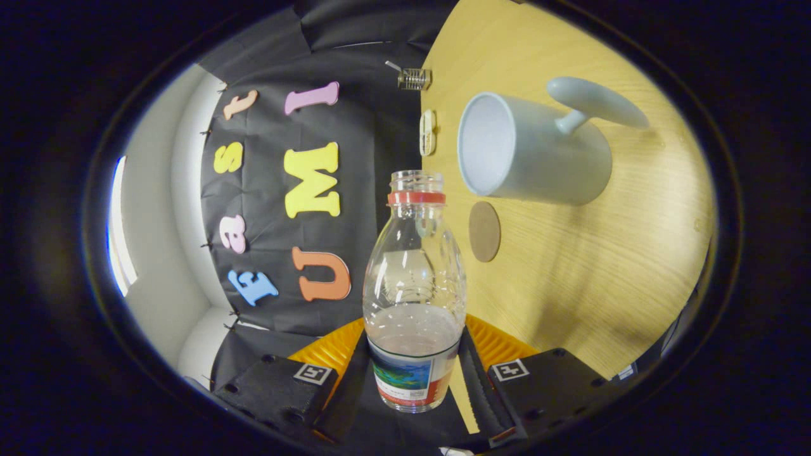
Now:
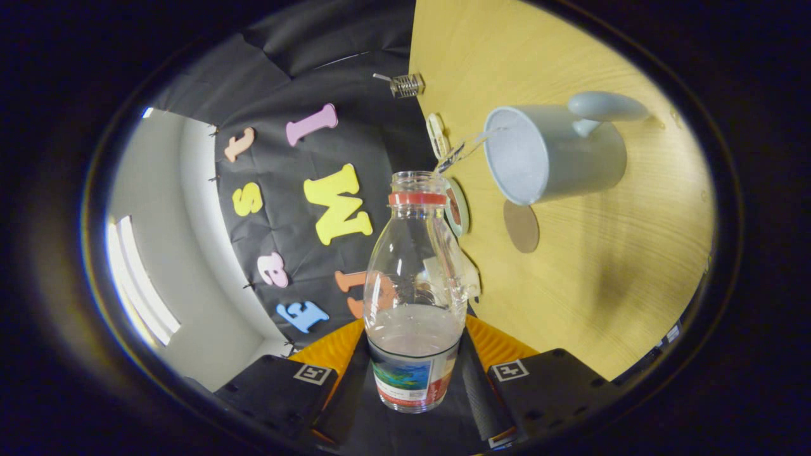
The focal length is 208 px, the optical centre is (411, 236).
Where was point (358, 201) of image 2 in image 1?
[333, 181]
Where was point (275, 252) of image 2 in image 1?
[239, 215]
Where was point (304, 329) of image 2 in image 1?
[251, 301]
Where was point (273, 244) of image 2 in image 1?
[240, 206]
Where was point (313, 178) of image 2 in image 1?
[296, 150]
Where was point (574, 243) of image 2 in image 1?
[534, 257]
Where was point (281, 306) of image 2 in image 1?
[233, 273]
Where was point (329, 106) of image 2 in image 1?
[335, 84]
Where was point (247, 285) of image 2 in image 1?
[205, 244]
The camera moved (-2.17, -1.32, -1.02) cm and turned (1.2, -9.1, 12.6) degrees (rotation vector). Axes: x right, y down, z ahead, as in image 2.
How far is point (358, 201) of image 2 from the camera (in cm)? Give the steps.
In image 1: (333, 181)
Lens distortion: too large to triangulate
Estimated depth ≈ 90.3 cm
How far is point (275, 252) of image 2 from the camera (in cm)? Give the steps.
In image 1: (239, 215)
Lens distortion: too large to triangulate
Estimated depth ≈ 103.7 cm
